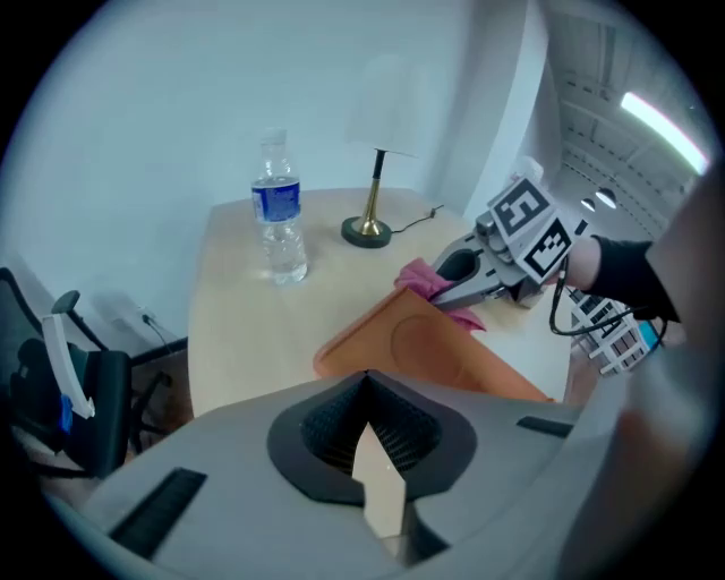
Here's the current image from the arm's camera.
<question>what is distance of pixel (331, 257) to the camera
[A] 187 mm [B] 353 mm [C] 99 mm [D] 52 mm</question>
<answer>[B]</answer>
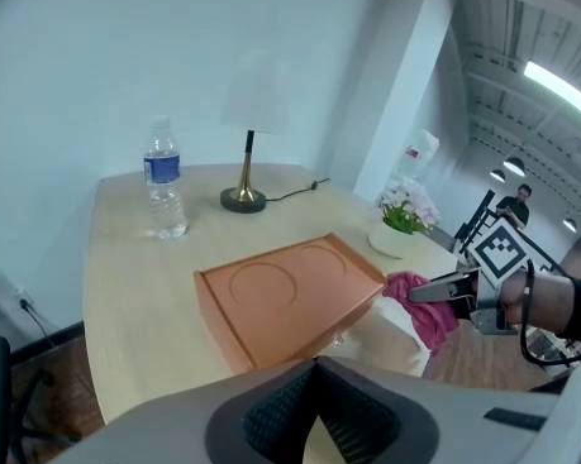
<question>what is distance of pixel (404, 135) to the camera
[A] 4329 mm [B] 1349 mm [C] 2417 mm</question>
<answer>[B]</answer>
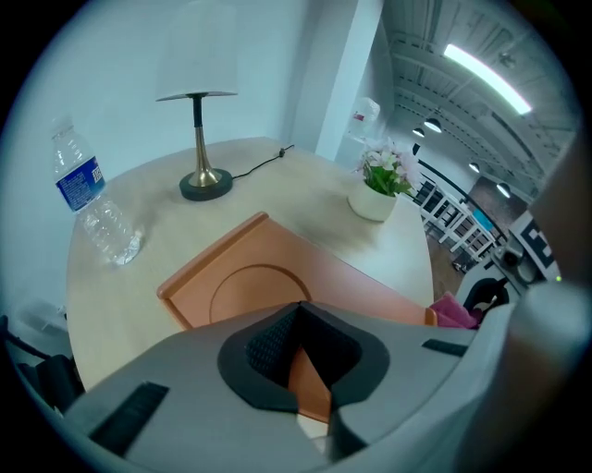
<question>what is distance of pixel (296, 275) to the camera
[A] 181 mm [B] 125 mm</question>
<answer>[B]</answer>
